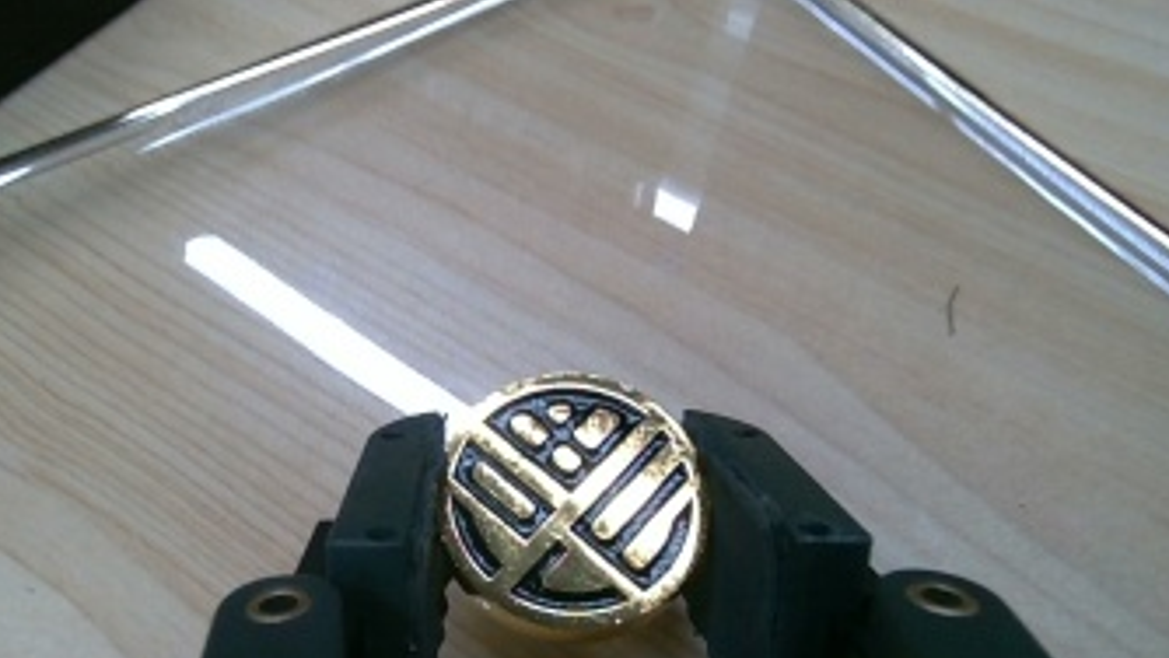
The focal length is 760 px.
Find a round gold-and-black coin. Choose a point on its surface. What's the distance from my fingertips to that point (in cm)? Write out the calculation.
Where the fingertips would meet: pixel (555, 460), depth ≈ 11.2 cm
Round gold-and-black coin: pixel (572, 505), depth ≈ 7.7 cm
Ahead = object depth − fingertip depth = 7.7 − 11.2 = -3.5 cm
Right of the fingertips ≈ -0.1 cm
Down from the fingertips ≈ 0.3 cm
Total distance = √(ahead² + right² + down²) = √((-3.5)² + (-0.1)² + 0.3²) = 3.5 cm
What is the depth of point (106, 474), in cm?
13.1
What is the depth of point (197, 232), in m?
0.15
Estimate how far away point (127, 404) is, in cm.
13.7
